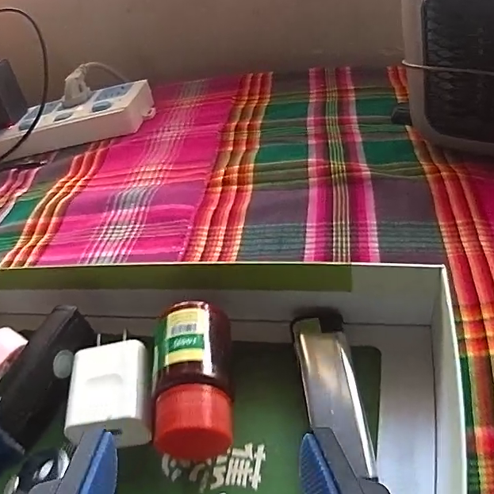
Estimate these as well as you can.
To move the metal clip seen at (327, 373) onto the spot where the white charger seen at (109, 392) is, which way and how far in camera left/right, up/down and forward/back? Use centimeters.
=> 8.4 left, 0.8 down, 0.6 forward
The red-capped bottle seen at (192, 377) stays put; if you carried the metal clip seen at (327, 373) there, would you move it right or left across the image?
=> left
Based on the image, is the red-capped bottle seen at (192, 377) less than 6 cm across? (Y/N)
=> Y
